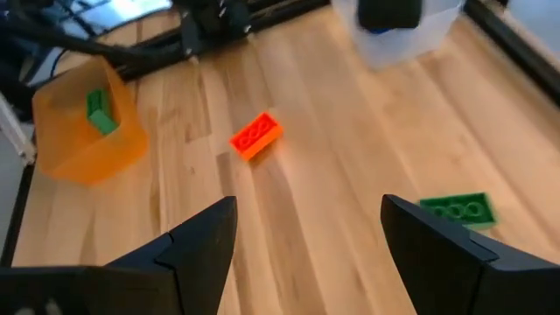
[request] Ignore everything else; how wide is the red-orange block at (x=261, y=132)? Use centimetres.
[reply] The true width of the red-orange block at (x=261, y=132) is 3.7cm.
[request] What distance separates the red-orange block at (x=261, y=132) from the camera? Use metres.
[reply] Looking through the camera, the red-orange block at (x=261, y=132) is about 0.372m away.
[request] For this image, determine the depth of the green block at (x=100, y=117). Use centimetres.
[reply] Along the camera's viewing axis, the green block at (x=100, y=117) is 44.2cm out.
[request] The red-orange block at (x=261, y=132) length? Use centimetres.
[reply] Based on the photo, the length of the red-orange block at (x=261, y=132) is estimated at 6.5cm.
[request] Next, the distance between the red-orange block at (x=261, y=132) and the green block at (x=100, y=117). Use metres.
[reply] In the real scene, the red-orange block at (x=261, y=132) and the green block at (x=100, y=117) are separated by 0.270m, point to point.
